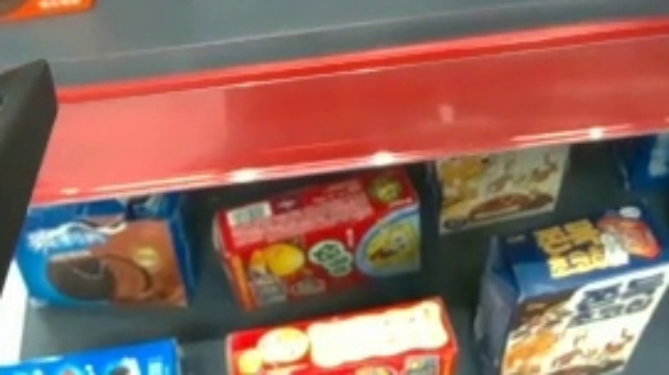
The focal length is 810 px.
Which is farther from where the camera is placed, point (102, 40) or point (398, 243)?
point (398, 243)

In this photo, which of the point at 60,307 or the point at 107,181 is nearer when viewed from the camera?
the point at 107,181

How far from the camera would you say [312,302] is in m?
0.603

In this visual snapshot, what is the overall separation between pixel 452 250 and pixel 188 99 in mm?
398

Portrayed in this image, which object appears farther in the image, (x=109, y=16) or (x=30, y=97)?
(x=109, y=16)

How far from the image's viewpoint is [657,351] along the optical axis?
565 millimetres

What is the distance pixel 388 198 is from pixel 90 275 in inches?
8.71

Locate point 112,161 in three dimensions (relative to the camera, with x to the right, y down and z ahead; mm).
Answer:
(-69, -8, 249)

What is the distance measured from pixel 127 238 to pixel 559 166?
31.1 cm

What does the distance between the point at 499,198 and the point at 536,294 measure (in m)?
0.155

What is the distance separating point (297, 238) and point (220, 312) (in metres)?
0.099

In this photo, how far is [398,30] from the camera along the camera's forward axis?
0.243 metres

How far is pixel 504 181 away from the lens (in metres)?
0.588

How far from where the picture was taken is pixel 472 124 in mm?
257

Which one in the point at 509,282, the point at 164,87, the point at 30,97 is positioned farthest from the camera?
the point at 509,282

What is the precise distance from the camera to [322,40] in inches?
9.50

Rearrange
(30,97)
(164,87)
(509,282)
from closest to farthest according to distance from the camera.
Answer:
(30,97)
(164,87)
(509,282)

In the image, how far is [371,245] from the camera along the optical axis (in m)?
0.570

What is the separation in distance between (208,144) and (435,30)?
0.254 ft

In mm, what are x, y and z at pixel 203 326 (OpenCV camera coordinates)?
(-96, 101, 600)

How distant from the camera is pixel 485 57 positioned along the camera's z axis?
0.244 metres

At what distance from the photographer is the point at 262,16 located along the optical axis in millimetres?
242

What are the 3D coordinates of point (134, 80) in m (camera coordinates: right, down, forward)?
(-0.060, -0.032, 0.240)
